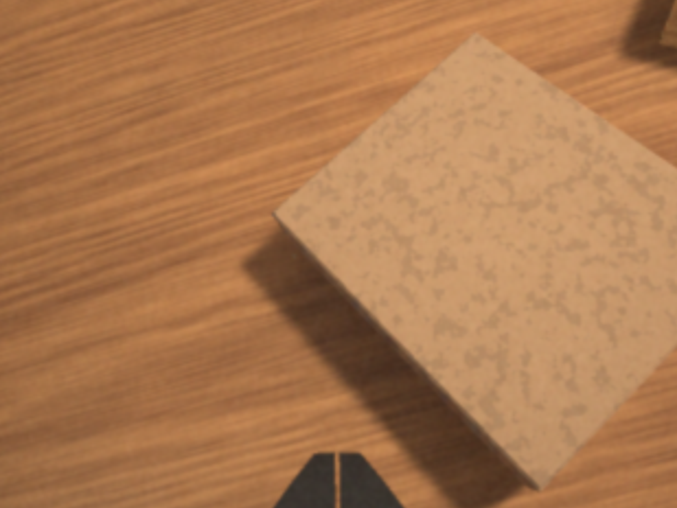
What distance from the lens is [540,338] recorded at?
13.4 cm

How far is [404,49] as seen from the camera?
0.20m

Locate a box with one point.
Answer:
[518,252]

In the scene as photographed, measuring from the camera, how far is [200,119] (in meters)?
0.21

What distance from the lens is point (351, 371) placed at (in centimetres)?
16.7

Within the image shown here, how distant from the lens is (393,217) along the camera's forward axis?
0.499ft

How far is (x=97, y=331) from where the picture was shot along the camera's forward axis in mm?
188

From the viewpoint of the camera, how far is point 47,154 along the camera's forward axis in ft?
0.71

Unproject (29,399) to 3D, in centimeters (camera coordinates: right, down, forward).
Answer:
(-10.0, 4.7, 18.4)

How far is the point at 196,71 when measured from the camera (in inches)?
8.60

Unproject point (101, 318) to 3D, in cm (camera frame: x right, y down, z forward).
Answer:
(-7.9, 2.1, 18.9)
